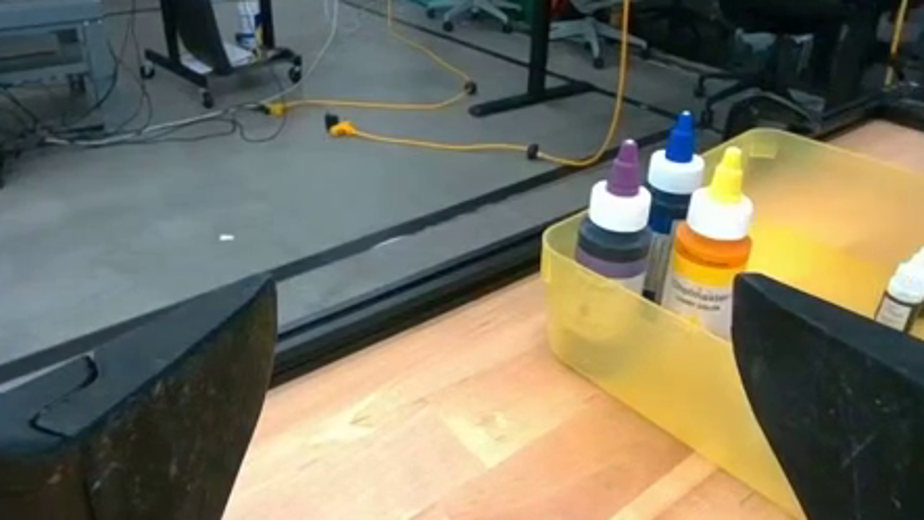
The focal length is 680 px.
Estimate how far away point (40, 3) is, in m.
2.291
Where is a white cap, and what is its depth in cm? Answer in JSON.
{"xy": [618, 214], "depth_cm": 30.9}
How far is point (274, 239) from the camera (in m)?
2.062
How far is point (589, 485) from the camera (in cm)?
28.5
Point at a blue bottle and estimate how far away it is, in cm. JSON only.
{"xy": [674, 182], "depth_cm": 34.3}
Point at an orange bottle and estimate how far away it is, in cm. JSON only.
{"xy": [712, 253], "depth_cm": 30.1}
